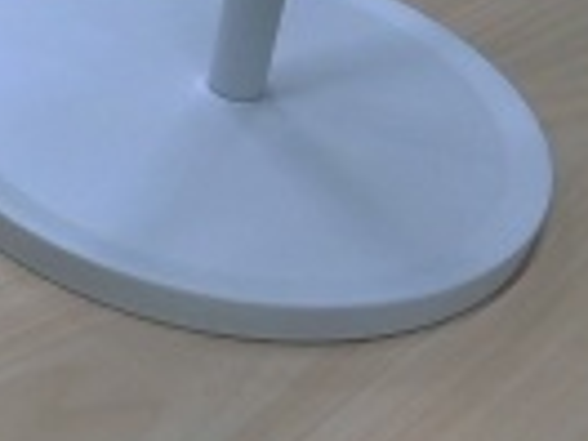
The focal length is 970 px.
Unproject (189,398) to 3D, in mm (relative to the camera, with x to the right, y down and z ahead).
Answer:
(-25, 43, 229)

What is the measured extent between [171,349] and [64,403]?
33 mm

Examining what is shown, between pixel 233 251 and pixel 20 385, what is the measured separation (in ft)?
0.224

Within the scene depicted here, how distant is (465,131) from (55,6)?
14.5cm

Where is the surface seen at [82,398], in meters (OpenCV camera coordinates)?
(-0.050, 0.042, 0.220)

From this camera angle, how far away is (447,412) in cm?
24.7

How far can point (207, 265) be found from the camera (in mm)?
251

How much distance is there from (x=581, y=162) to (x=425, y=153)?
7.2cm

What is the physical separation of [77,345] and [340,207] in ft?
0.299

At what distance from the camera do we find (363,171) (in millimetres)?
302

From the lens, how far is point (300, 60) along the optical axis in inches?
13.63

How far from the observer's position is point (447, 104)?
1.133 ft

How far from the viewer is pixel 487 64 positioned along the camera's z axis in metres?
0.374

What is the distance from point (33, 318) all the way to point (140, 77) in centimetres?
10.6

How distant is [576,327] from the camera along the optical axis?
0.940 feet

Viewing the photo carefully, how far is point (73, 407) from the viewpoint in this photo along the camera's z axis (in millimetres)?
218

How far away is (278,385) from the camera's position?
0.240 m

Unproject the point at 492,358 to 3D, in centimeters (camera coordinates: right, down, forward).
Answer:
(5.2, 3.8, 26.7)
